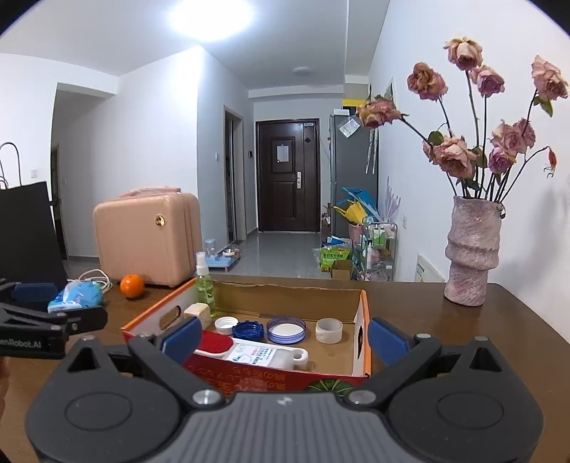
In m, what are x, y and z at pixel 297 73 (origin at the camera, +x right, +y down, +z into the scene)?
(0.173, -2.815, 3.367)

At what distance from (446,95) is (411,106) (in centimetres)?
59.3

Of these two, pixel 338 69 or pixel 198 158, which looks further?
pixel 338 69

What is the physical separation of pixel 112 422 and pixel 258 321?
0.454 m

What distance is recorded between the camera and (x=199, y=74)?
2.389m

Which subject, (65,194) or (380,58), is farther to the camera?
(65,194)

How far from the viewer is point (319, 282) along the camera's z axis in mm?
662

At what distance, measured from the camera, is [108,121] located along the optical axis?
263.5 cm

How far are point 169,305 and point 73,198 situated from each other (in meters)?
4.137

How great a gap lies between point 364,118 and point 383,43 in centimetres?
235.0

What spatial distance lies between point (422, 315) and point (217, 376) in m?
0.412

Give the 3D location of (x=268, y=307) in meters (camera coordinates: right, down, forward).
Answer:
(-0.034, 0.094, 0.493)

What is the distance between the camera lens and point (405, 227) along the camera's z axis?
5.827ft

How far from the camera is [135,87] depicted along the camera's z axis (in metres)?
2.466

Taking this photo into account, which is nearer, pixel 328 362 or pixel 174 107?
pixel 328 362

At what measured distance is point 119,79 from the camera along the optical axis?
2.455 m

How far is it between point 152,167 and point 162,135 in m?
0.404

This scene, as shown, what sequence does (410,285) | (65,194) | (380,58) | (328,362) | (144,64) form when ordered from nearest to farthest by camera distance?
(328,362) → (410,285) → (380,58) → (144,64) → (65,194)

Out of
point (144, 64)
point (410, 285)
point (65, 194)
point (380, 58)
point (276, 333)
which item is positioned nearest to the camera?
point (276, 333)

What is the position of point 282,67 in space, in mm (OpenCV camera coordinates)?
(-59, -2747, 3127)

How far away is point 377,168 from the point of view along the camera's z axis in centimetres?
279.7

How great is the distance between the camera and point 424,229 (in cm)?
136.6

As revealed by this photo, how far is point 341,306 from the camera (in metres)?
0.462
